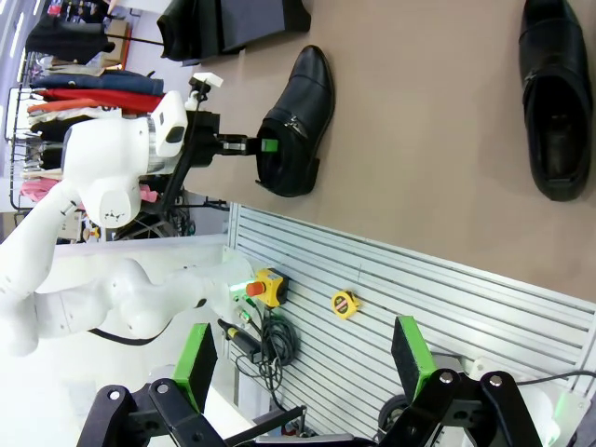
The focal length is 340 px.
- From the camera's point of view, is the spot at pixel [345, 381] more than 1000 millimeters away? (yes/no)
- no
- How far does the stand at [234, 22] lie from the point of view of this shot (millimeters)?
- roughly 640 millimeters
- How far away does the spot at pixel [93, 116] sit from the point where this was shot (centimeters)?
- roughly 143.2 centimeters
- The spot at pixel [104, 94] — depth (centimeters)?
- roughly 142.1 centimeters
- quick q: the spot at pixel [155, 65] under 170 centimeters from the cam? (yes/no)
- no
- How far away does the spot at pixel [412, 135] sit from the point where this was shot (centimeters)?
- roughly 45.6 centimeters
